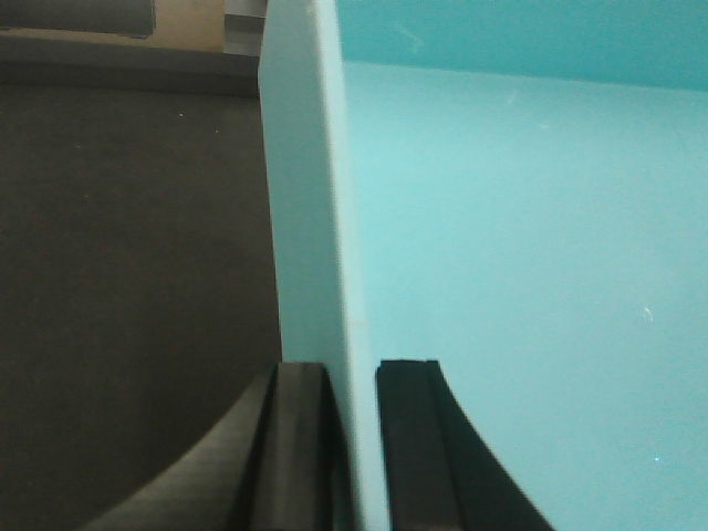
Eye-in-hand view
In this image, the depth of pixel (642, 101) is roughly 0.258 metres.
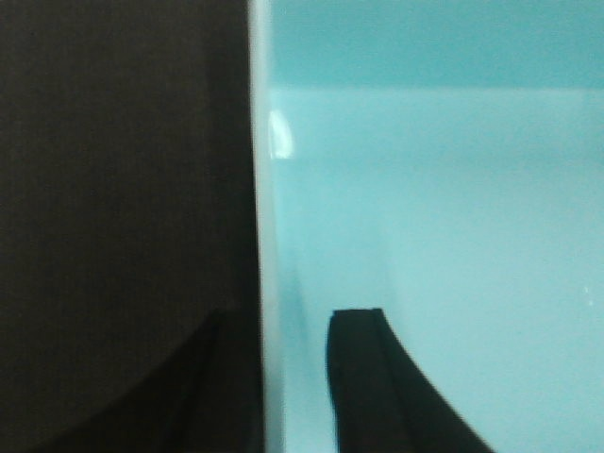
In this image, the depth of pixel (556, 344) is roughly 0.204 metres.
